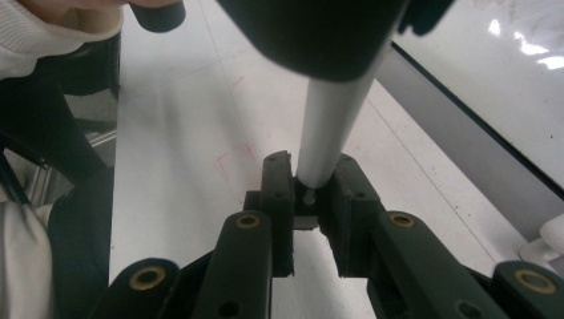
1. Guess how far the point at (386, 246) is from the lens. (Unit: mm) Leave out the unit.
63
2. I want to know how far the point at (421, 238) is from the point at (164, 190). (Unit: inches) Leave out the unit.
7
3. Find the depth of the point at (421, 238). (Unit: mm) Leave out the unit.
62
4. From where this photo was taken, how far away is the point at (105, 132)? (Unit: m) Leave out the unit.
1.35
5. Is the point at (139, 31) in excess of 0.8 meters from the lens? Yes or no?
No
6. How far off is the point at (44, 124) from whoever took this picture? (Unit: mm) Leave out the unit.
387
